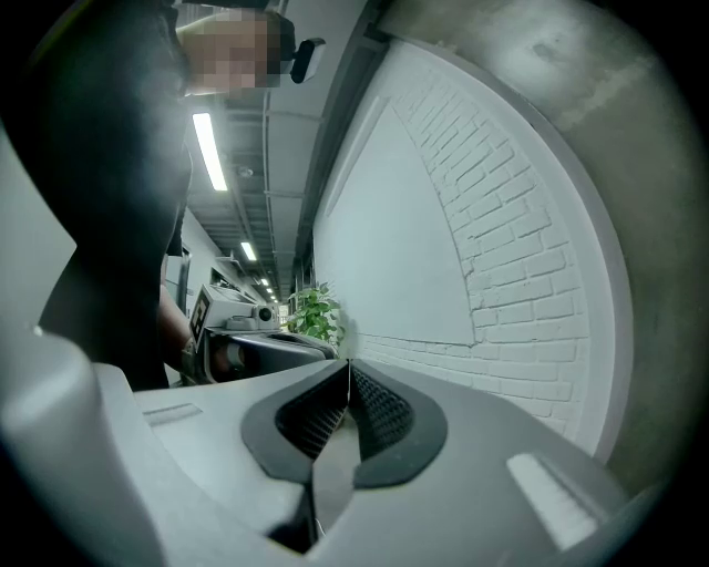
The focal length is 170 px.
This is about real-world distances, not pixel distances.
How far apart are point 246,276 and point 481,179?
5934mm

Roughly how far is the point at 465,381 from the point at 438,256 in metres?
0.546

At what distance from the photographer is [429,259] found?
2.427ft

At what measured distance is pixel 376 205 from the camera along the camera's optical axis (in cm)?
114.6

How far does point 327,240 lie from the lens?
2314 millimetres

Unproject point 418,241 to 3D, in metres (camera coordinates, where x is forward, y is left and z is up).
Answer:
(0.800, -0.319, 0.199)

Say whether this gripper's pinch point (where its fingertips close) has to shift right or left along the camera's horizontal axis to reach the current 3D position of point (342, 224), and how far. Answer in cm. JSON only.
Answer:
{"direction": "left", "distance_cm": 11.9}

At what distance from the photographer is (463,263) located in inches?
22.89

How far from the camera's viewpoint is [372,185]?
1.172m

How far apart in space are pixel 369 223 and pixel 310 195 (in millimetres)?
1890

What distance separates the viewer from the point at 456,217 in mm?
591

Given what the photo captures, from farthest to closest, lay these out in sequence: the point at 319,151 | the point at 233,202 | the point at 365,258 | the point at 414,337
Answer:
the point at 233,202 → the point at 319,151 → the point at 365,258 → the point at 414,337

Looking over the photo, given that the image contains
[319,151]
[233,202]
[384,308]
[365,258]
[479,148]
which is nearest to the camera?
[479,148]

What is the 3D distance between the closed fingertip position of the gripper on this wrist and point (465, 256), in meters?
0.652

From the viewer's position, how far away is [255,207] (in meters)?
2.658

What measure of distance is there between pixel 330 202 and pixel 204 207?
249.9 cm

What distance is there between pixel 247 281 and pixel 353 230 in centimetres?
501.6

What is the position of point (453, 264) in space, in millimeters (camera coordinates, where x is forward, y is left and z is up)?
(623, -402, 71)

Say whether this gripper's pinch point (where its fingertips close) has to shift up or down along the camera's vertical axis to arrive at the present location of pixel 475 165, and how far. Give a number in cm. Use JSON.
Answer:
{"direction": "up", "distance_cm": 49.2}

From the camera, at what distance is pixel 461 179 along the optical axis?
543 millimetres

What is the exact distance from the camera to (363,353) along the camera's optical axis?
4.532 feet

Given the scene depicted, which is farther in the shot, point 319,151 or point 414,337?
point 319,151

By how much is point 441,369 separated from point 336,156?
8.397 ft

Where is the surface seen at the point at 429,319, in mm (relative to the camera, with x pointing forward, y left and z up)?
(747, -354, -180)

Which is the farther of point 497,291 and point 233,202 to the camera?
point 233,202

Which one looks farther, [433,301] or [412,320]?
[412,320]

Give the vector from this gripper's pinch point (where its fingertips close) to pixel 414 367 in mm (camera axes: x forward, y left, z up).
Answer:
(724, -336, -414)
